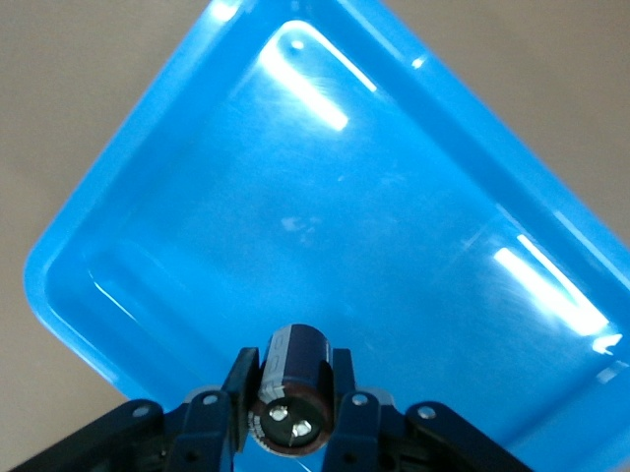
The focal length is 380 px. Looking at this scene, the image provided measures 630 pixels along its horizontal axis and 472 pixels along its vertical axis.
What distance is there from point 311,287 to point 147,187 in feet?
0.40

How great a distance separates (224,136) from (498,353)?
21.8 centimetres

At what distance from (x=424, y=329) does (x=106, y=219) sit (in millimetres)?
211

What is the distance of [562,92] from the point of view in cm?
20.8

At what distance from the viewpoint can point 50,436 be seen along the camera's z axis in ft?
0.95

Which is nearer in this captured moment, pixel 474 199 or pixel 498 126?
pixel 498 126

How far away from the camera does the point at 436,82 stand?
0.18 m

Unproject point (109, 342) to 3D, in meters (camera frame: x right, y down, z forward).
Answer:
(-0.133, 0.065, 0.241)

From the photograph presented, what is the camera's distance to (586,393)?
9.34 inches

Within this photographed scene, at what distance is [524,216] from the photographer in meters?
0.21

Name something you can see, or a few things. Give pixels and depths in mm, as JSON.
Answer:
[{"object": "capacitor", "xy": [292, 388], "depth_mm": 125}]

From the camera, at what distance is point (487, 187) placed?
216 millimetres

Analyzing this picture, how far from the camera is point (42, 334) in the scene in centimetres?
27.2

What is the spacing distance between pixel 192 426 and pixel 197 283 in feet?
0.52

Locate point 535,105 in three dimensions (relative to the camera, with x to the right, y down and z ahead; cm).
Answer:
(12.1, -7.5, 21.1)

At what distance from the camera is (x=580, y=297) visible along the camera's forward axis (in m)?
0.23

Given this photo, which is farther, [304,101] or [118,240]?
[118,240]

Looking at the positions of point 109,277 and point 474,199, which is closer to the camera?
point 474,199
